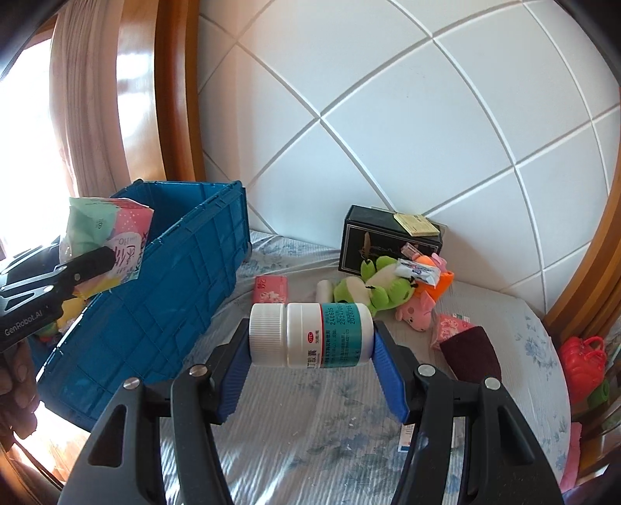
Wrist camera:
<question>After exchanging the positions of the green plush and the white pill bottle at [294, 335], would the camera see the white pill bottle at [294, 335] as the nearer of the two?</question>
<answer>no</answer>
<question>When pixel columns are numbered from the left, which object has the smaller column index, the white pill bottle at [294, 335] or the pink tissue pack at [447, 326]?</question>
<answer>the white pill bottle</answer>
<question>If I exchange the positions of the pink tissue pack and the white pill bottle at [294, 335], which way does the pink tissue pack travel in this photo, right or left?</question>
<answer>left</answer>
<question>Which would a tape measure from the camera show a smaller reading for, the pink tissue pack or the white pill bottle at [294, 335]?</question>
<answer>the white pill bottle</answer>
